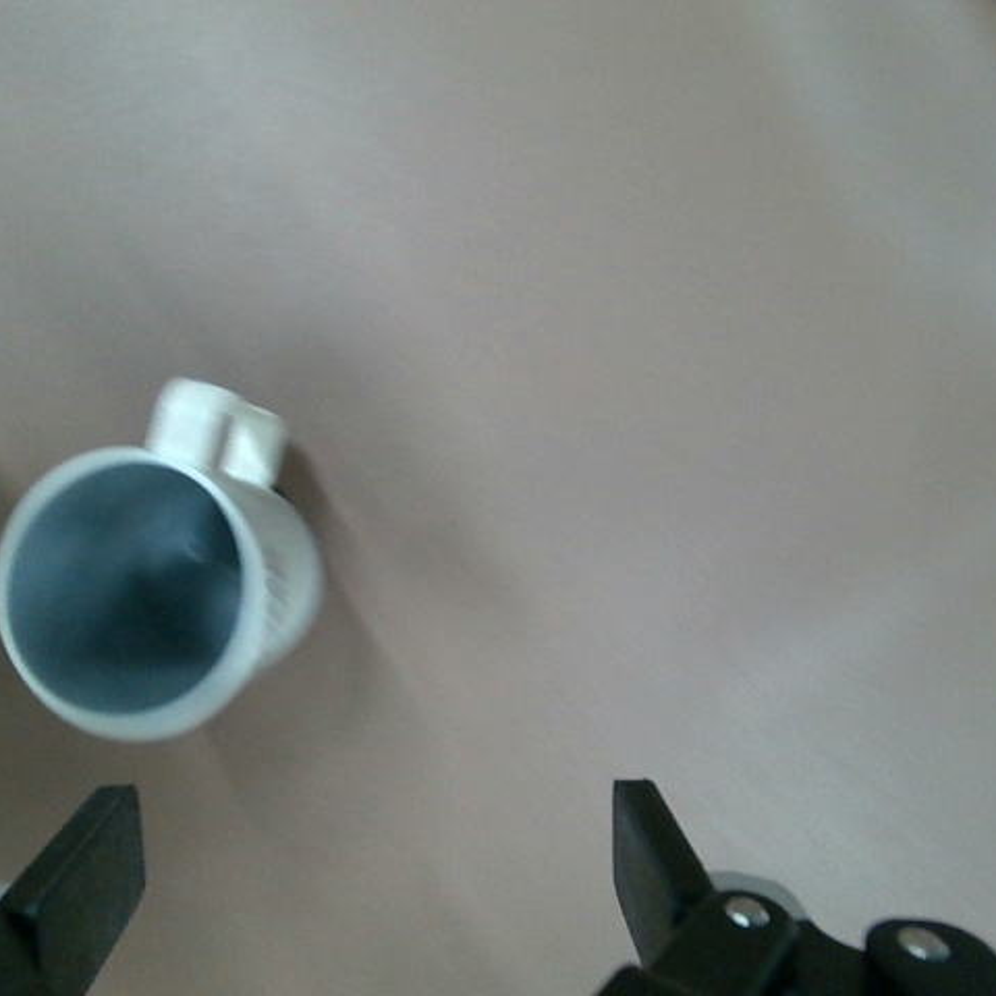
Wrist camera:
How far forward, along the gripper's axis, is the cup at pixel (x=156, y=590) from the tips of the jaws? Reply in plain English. The approach-axis offset between the TCP and the cup at pixel (x=156, y=590) is 14.6 cm.
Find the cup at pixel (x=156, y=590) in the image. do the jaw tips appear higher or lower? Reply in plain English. In the image, the jaw tips appear lower than the cup at pixel (x=156, y=590).
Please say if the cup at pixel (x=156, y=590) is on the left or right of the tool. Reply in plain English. To bring the tool in line with the cup at pixel (x=156, y=590), nudge it left.
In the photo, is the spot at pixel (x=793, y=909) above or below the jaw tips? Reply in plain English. In the photo, the spot at pixel (x=793, y=909) is below the jaw tips.
